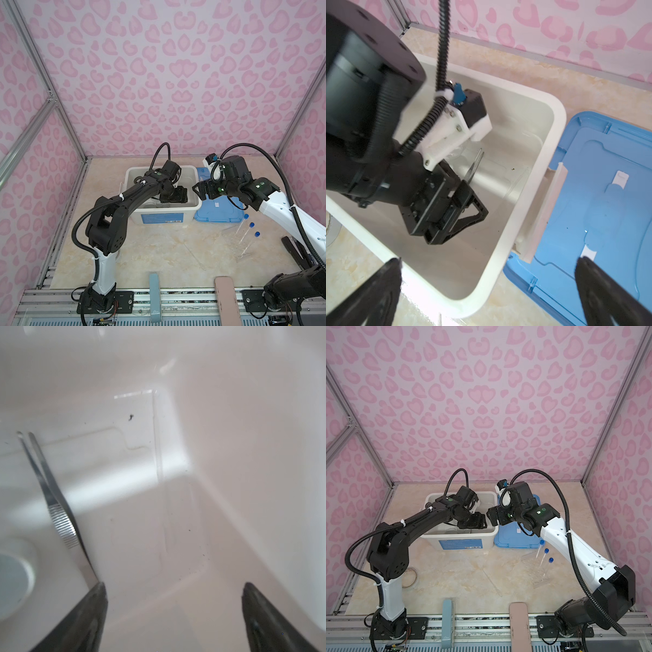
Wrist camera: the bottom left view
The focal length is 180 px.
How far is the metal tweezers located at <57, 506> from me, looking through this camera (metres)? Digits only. 0.148
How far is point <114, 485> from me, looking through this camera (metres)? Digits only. 0.160
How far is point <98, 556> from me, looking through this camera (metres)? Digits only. 0.165
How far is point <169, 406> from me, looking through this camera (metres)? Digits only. 0.162
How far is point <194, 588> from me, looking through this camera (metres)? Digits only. 0.195
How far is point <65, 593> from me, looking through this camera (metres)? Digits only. 0.161
